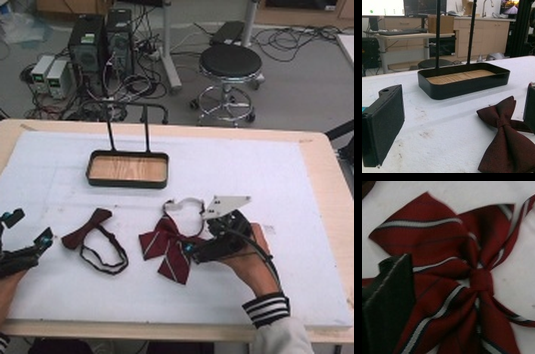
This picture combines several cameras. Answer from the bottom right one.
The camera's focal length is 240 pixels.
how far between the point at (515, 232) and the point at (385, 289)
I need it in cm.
12.7 cm

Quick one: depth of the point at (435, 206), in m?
0.193 m

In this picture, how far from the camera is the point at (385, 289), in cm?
7.9 cm

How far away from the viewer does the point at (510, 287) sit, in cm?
16.6 cm

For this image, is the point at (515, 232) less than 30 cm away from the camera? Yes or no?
yes

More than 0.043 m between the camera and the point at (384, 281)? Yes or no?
yes

